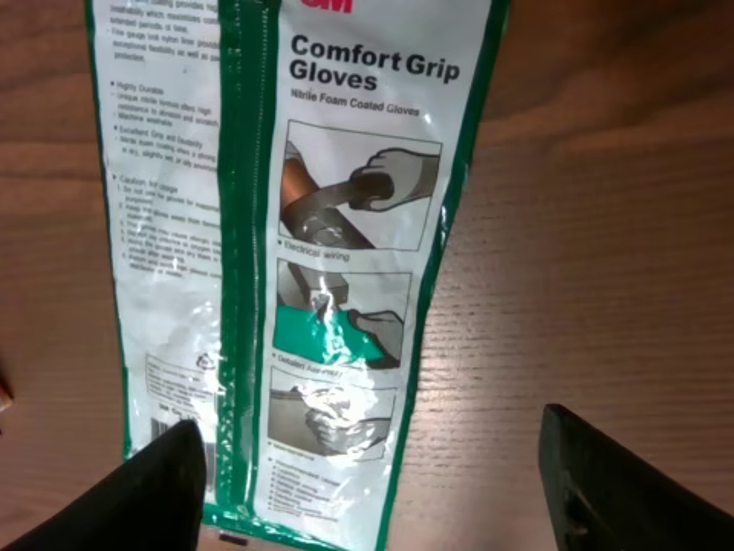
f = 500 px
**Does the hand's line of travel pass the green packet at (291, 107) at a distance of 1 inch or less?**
No.

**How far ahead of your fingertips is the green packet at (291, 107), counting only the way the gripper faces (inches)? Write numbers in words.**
Four inches.

